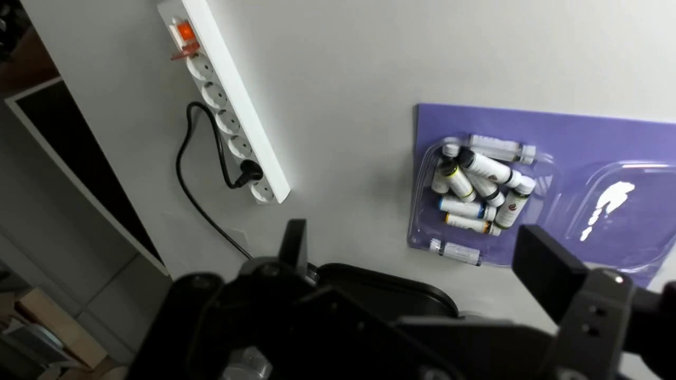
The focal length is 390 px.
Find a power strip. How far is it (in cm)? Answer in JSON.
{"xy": [188, 17], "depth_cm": 49.9}
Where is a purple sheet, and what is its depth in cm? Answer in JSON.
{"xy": [602, 205], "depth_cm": 48.6}
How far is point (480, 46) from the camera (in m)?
0.43
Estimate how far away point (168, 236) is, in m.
0.87
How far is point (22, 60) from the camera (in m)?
1.15
